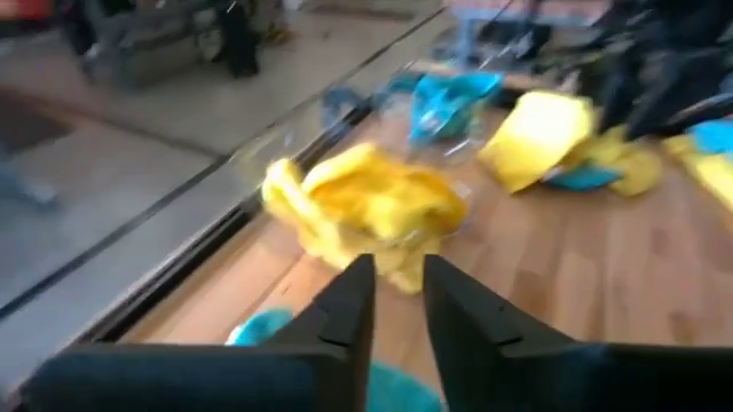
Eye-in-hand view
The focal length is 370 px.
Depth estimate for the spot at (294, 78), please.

Depth: 321.6 centimeters.

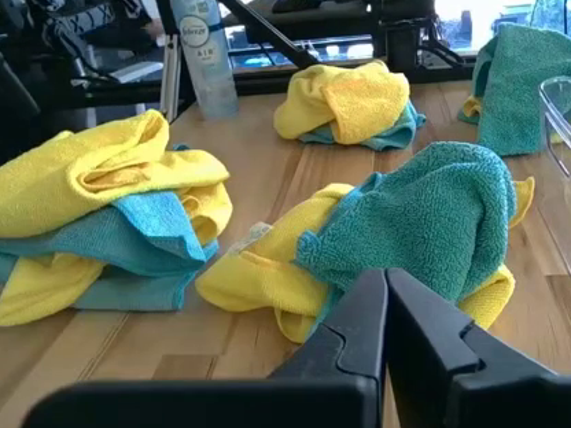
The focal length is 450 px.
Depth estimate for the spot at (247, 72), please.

Depth: 82.4 centimeters.

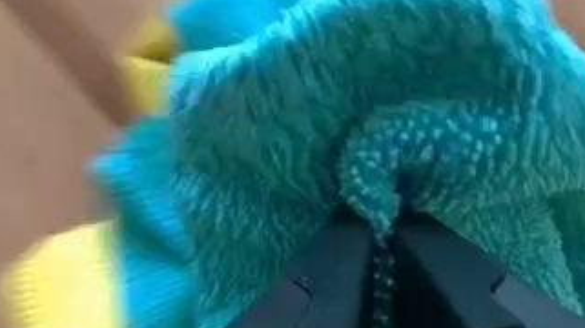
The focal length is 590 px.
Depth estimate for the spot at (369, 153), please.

Depth: 10.1 centimeters.

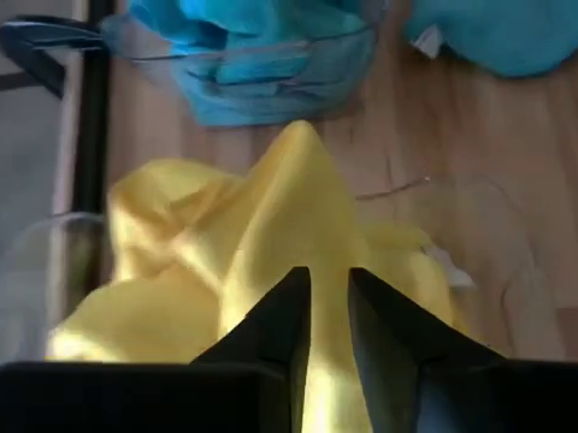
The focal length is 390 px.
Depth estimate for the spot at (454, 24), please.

Depth: 28.6 centimeters.

